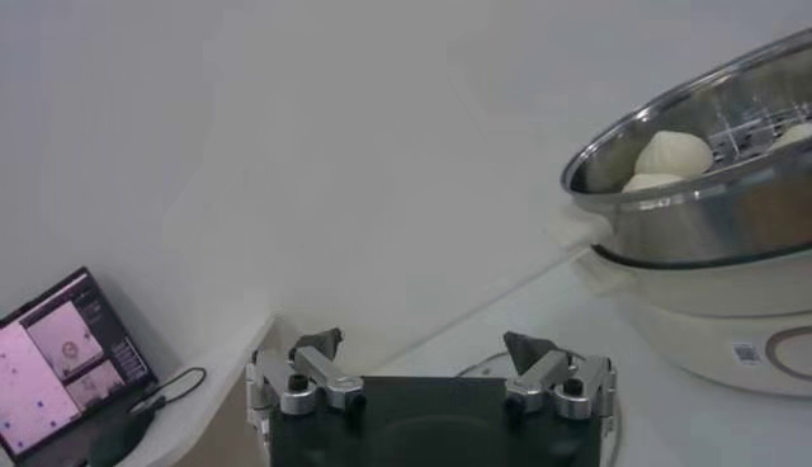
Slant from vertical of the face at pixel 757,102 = 18°
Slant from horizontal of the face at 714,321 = 89°
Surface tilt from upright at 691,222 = 3°
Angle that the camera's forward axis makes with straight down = 75°
